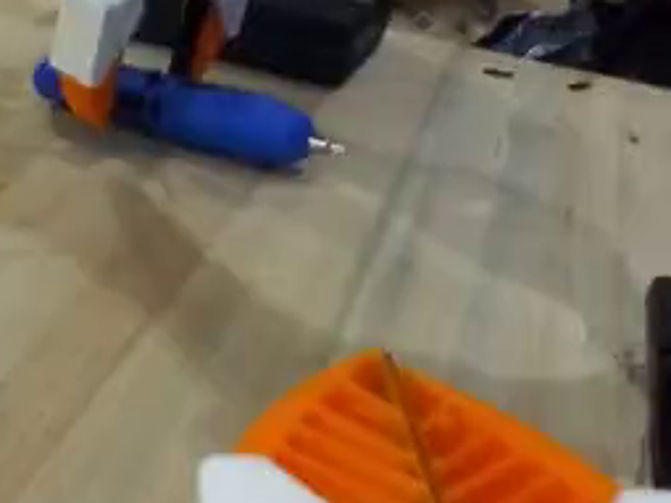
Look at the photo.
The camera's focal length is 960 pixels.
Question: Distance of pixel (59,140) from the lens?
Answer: about 646 millimeters

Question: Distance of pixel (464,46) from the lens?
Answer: about 986 millimeters

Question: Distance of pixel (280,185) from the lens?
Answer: about 649 millimeters

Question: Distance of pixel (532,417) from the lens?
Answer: about 479 millimeters

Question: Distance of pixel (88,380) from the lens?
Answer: about 432 millimeters

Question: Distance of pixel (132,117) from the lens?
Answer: about 666 millimeters

